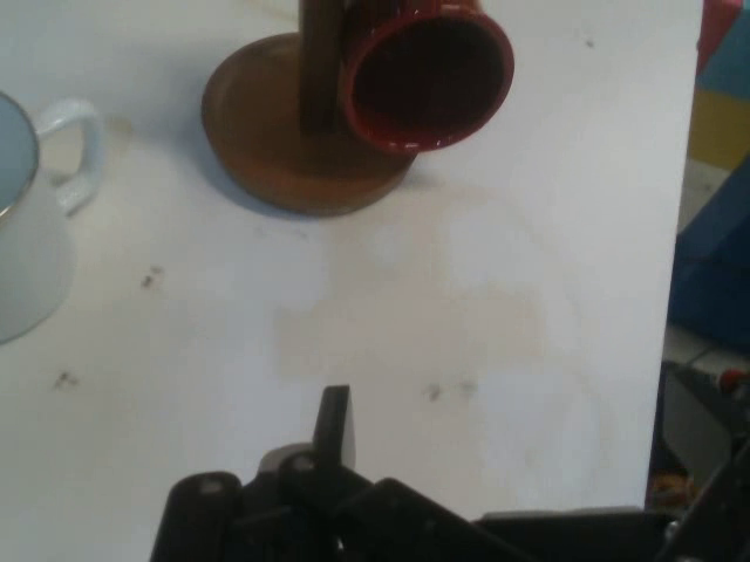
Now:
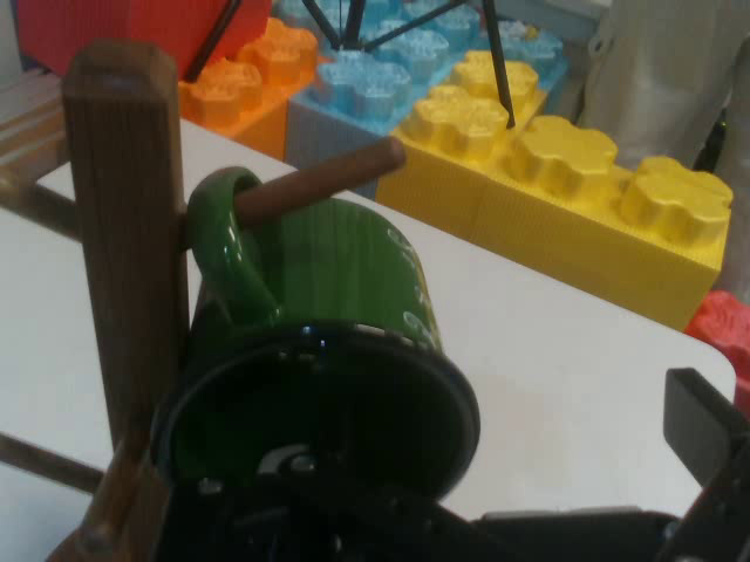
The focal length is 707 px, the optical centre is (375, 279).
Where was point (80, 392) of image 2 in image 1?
out of view
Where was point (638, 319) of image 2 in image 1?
out of view
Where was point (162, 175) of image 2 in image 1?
out of view
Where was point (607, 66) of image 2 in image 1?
out of view
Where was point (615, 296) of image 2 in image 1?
out of view
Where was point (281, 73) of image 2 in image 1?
out of view
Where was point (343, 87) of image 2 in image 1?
out of view
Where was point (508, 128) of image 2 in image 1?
out of view
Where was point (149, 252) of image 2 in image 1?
out of view
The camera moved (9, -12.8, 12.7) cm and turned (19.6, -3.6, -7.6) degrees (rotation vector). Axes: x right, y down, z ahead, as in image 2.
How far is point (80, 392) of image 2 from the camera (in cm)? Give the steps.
In image 1: out of view, so can't triangulate
Depth ≈ 46.4 cm
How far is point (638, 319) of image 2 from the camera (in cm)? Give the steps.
In image 1: out of view, so can't triangulate
Depth ≈ 60.7 cm
